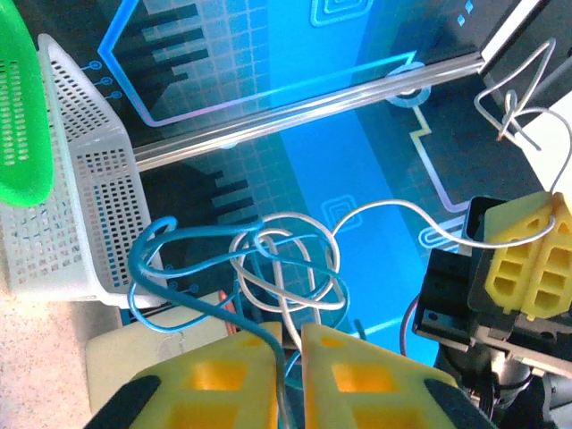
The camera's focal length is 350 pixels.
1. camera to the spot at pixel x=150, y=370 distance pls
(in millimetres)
66 millimetres
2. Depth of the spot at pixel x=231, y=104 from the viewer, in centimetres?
72.7 centimetres
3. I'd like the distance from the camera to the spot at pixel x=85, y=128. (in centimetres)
59.5 centimetres
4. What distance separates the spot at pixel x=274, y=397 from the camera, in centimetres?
6.2 centimetres
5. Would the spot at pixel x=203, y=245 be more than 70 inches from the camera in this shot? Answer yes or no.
no
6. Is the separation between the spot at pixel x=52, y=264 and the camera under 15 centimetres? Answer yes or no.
no
